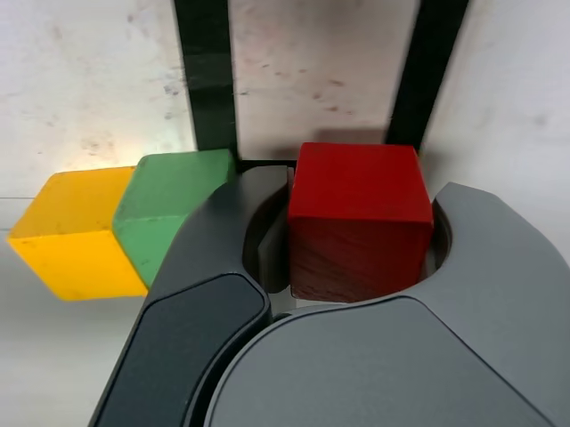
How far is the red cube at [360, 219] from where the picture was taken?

0.093 m.

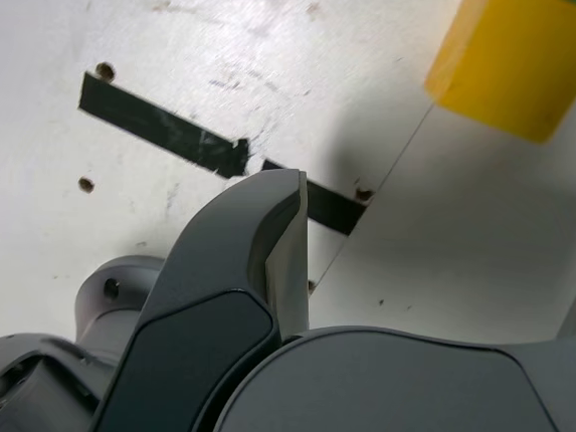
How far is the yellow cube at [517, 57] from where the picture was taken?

0.121 m.

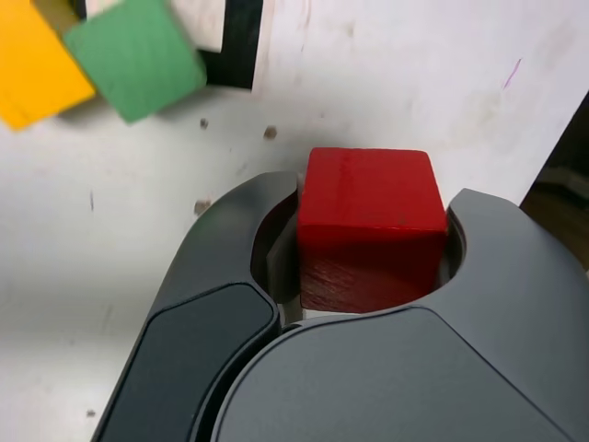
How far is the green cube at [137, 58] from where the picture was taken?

0.145 m.

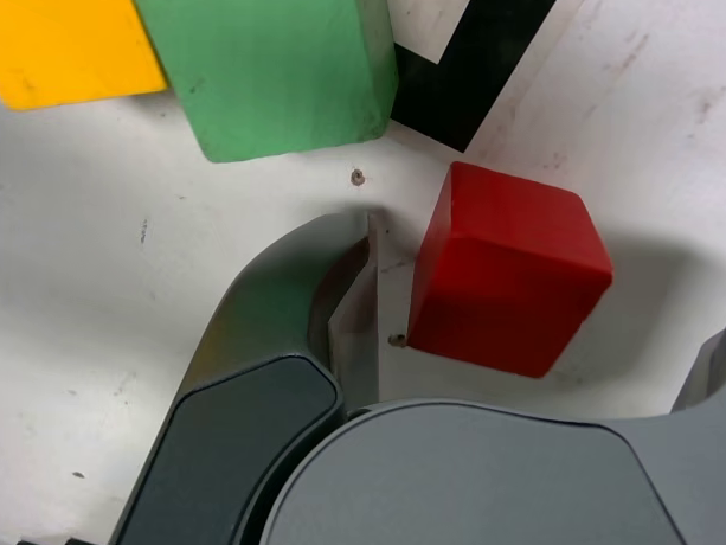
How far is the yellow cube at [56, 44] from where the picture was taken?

0.091 m.

